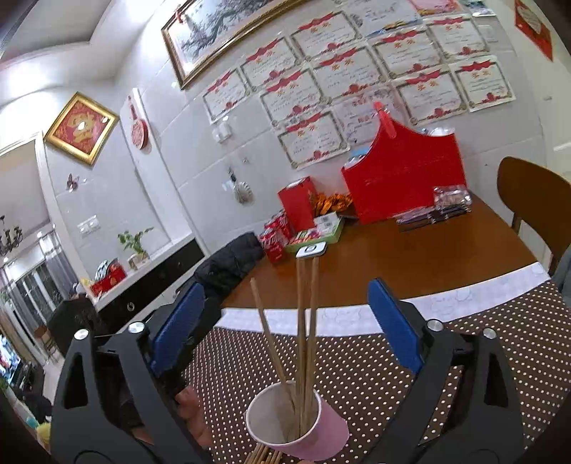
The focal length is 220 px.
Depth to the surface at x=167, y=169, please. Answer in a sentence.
That's 131.0 cm.
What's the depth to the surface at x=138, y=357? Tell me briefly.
4.9 cm, roughly.
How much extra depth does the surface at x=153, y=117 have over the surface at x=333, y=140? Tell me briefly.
Close to 33.5 cm.
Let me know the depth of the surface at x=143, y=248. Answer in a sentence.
It's about 131.4 cm away.
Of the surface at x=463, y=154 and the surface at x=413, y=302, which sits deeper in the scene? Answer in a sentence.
The surface at x=463, y=154 lies farther out.
